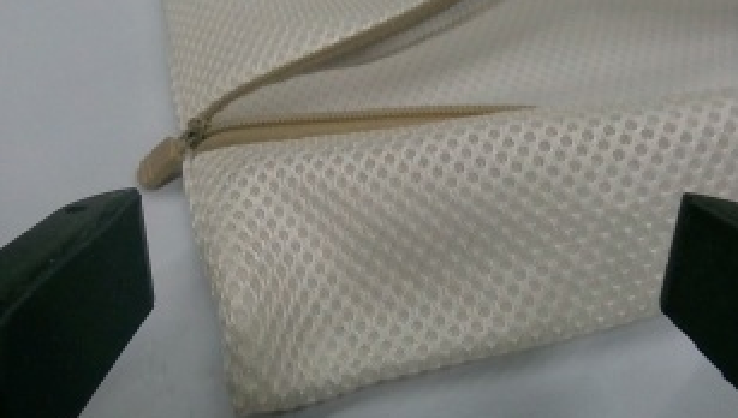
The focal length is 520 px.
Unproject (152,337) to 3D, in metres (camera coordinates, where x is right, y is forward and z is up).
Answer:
(-0.054, 0.129, -0.032)

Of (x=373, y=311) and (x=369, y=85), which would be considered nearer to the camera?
(x=373, y=311)

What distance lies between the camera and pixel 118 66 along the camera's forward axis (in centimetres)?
18.0

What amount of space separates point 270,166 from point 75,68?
0.327 ft

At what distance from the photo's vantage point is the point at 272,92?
0.530ft

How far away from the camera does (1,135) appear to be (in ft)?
0.538

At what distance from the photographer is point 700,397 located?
0.123 m

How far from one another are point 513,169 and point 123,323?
9.2 cm

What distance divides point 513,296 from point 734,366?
54 mm

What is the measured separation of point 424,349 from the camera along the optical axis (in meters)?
0.126

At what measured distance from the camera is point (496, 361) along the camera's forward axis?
0.416ft

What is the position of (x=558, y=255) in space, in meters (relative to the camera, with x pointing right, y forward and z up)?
(0.047, 0.131, -0.011)

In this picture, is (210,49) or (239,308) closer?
(239,308)

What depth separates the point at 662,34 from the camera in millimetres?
185

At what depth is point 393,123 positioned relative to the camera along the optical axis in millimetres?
151

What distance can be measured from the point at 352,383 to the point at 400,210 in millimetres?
42

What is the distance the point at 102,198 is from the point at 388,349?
72 mm

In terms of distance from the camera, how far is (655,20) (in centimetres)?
18.8

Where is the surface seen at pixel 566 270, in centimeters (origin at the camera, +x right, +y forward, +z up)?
(4.9, 13.1, -1.5)

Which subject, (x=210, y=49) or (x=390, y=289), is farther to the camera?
(x=210, y=49)

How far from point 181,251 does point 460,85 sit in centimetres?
10.1
